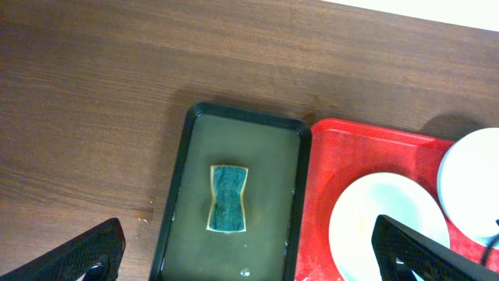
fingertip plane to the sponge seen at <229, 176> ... 233 mm
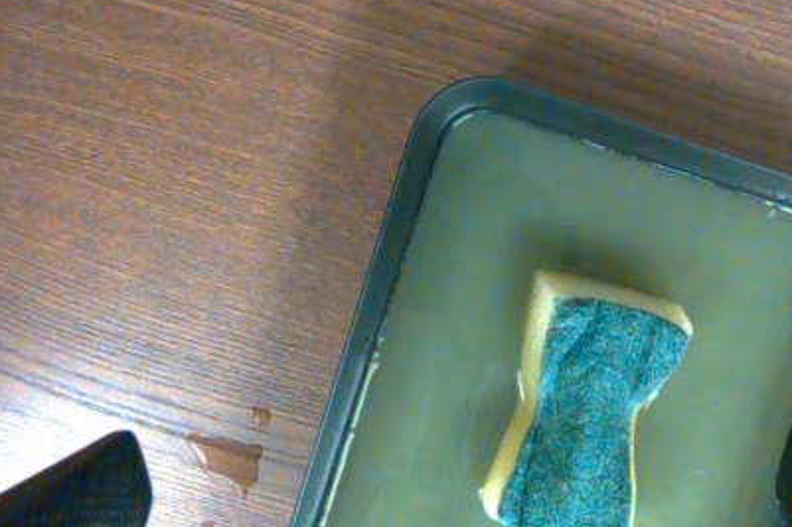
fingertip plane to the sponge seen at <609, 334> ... 110 mm
